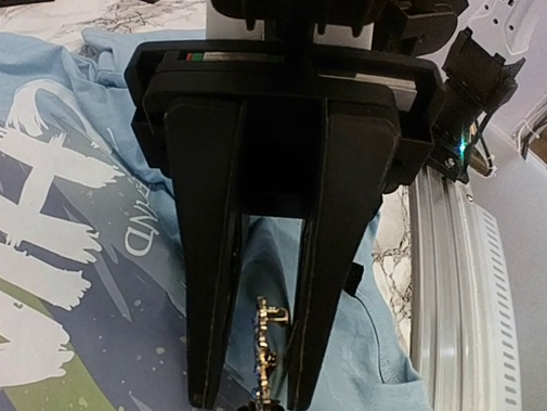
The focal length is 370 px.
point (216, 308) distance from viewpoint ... 88 mm.
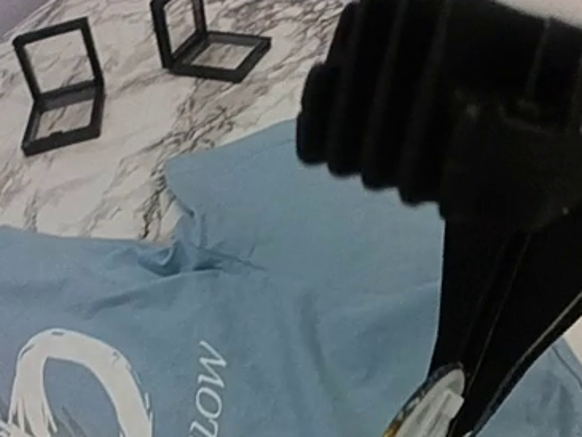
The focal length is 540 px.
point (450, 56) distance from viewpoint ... 54 mm.
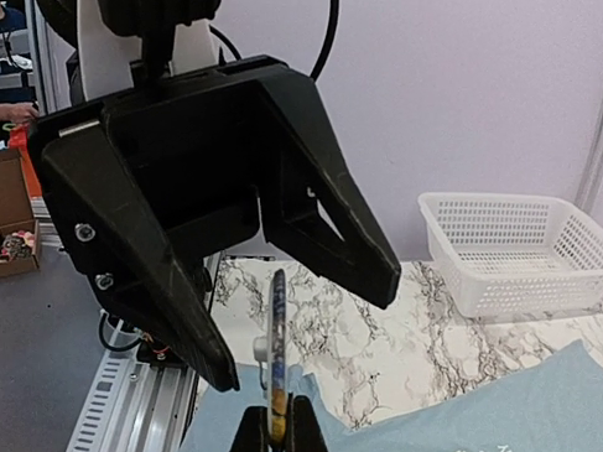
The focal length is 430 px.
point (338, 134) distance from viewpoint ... 693 mm.
